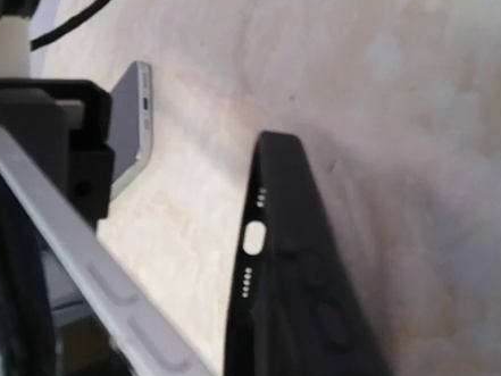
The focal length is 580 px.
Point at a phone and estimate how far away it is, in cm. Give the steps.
Pixel: (130, 132)
Edges: (131, 66), (131, 182)
Size in the image = 182 - 66 = 116 px
Real size ≈ 7.2 cm
Distance = focal length · real size / size in the image = 580 · 7.2 / 116 = 36.0 cm
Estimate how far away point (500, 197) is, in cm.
12.5
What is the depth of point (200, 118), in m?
0.27
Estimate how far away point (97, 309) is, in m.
0.07
